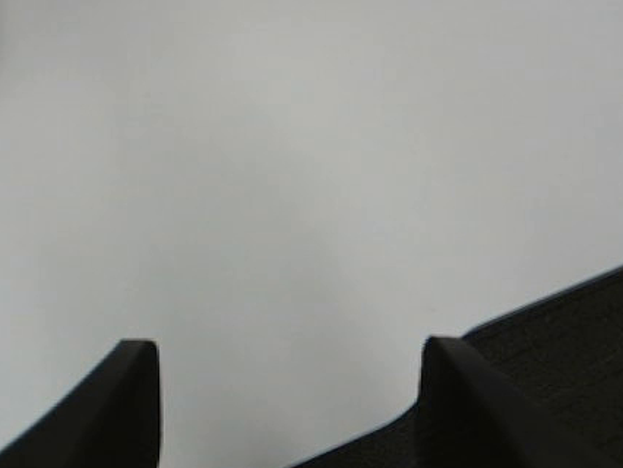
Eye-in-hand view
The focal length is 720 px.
depth reading for the point at [114, 113]: 38.0 centimeters
further back: the point at [183, 342] or the dark mat at pixel [584, 394]: the dark mat at pixel [584, 394]
sensor-to-point at [161, 331] distance: 34.0 centimeters
Euclidean distance the point at [231, 372] to the dark mat at pixel [584, 394]: 96.3 centimeters
camera depth of the point at [351, 57]: 40.1 centimeters
camera depth of the point at [206, 370]: 33.5 centimeters
the point at [310, 148] depth estimate: 37.9 centimeters
